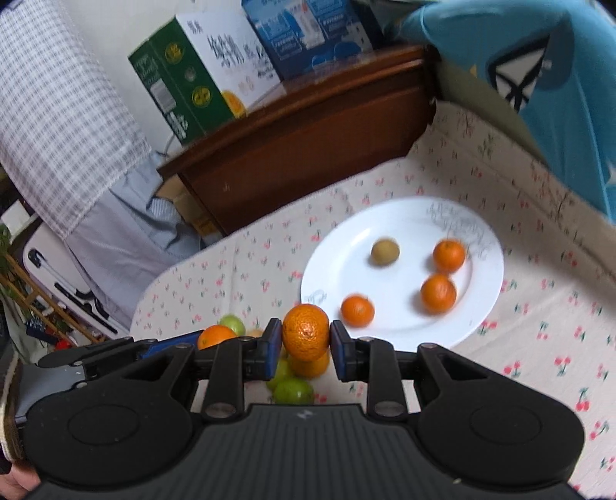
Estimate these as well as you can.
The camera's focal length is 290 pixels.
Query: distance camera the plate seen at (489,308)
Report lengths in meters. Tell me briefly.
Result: 0.193 meters or so.
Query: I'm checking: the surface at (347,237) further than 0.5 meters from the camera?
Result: No
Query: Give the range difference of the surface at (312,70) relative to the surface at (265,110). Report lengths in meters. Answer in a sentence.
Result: That's about 0.159 meters.
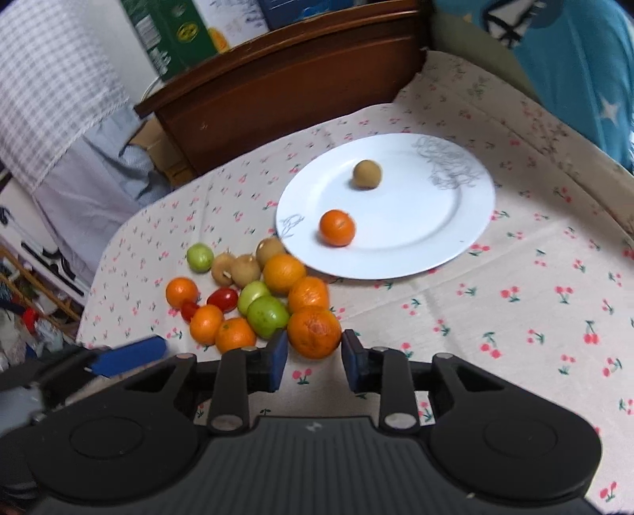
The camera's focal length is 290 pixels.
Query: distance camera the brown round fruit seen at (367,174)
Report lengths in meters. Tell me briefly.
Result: 0.268 meters or so.
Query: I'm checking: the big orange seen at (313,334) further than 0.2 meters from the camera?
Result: No
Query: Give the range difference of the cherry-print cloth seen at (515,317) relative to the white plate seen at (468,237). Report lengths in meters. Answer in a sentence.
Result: That's about -0.040 meters.
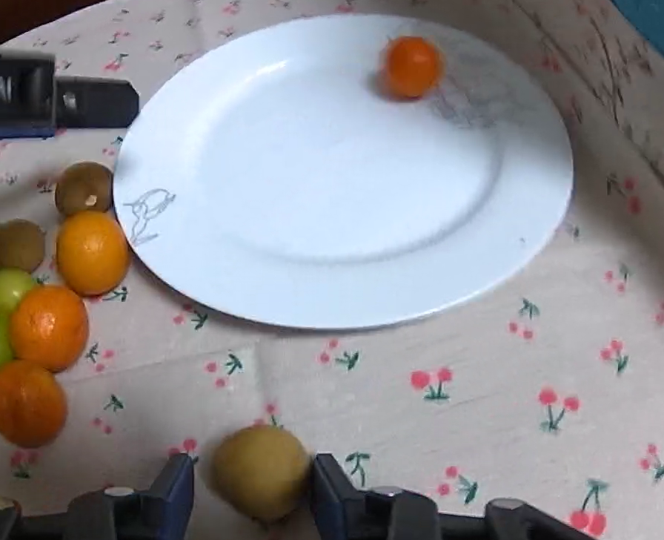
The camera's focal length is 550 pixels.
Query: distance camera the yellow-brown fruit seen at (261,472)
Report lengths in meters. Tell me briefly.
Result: 0.138 meters or so.
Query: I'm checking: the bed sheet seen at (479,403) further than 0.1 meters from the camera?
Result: Yes
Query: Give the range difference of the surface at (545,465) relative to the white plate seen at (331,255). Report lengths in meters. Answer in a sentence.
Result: That's about -0.049 meters.
